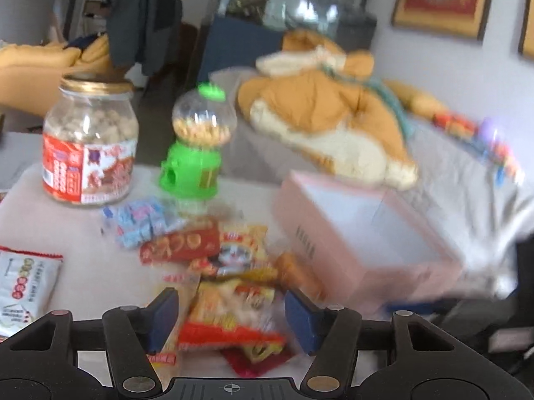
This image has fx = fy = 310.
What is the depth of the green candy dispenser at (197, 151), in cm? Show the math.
Physical size ≈ 15.5 cm
Edge pixels: (188, 198), (211, 84)
Size in pixels = √((211 − 188)² + (198 − 84)²) = 116 px
Distance = focal length × physical size / size in pixels = 310 × 15.5 / 116 = 41.4 cm
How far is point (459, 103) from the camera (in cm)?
107.2
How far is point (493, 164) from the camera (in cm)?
76.3
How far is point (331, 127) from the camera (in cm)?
101.6
